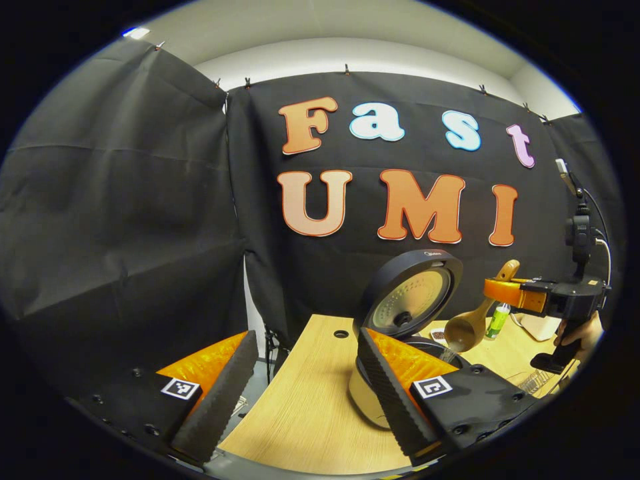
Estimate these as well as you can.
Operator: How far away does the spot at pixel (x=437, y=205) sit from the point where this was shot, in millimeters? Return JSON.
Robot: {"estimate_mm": 750}
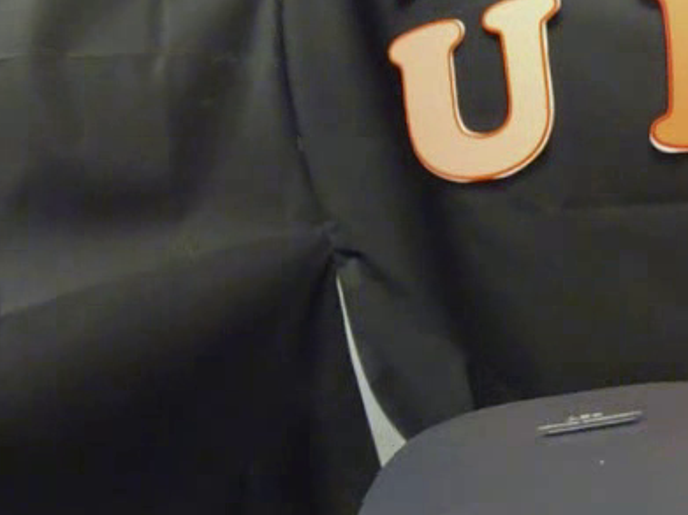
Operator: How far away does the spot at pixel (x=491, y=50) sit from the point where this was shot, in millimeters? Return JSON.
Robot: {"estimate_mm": 796}
